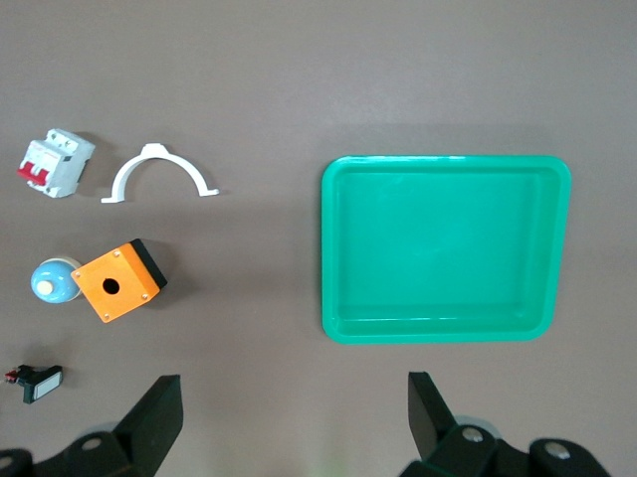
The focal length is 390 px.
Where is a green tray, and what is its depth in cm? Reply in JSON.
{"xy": [443, 243], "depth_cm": 54.8}
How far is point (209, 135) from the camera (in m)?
0.508
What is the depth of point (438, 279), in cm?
55.9
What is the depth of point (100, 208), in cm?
52.6
